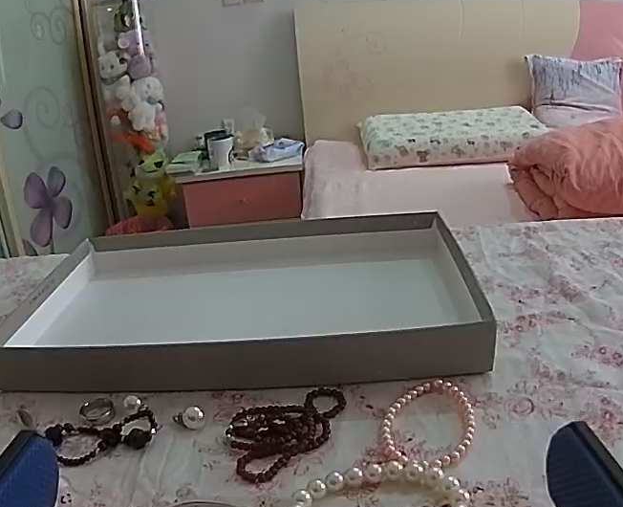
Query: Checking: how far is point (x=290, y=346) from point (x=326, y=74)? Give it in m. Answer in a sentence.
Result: The segment joining point (x=290, y=346) and point (x=326, y=74) has a length of 2.07 meters.
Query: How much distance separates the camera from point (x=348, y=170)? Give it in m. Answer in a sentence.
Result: From the lens, point (x=348, y=170) is about 1.95 meters away.
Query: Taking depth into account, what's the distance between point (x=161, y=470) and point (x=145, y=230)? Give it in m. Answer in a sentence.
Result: Point (x=145, y=230) lies at a distance from point (x=161, y=470) of about 2.02 meters.
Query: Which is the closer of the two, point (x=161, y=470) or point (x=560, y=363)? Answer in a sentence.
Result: Of point (x=161, y=470) and point (x=560, y=363), nearest the camera position is point (x=161, y=470).
